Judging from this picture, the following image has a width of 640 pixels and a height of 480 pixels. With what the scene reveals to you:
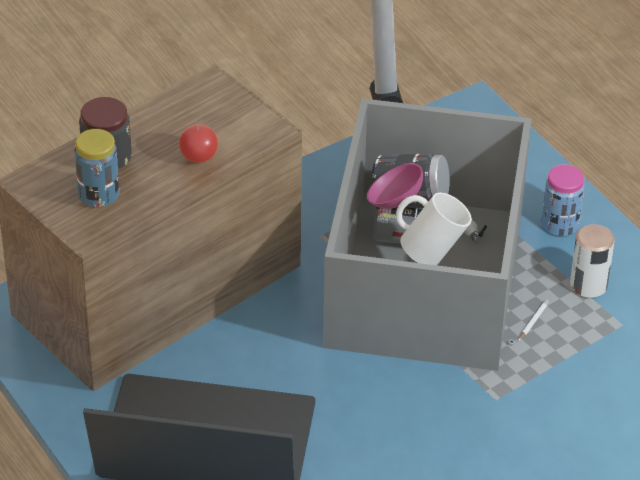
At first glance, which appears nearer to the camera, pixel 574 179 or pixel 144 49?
pixel 574 179

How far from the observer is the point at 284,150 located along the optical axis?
374.8 cm

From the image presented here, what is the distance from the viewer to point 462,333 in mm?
3753

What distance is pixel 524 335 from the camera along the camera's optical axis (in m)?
3.855

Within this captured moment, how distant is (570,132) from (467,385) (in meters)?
1.828

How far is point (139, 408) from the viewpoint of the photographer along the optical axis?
12.193ft

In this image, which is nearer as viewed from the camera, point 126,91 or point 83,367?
point 83,367

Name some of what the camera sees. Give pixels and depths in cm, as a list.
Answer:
- mug [433,227]: 376.7 cm
- jar [96,168]: 355.3 cm

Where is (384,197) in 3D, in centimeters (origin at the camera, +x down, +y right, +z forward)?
(-7.3, 11.1, 387.7)

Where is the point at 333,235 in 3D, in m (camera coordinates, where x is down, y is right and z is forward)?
(-0.007, 0.022, 3.716)

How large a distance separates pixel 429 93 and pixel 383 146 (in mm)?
1597

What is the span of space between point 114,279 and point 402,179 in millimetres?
565

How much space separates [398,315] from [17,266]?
2.101 feet

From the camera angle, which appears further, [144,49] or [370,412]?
[144,49]

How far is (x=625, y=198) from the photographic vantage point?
5.332 m

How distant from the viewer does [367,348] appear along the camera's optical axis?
12.523 feet

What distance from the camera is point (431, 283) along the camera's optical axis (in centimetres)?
368.3

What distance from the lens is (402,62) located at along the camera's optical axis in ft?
18.625
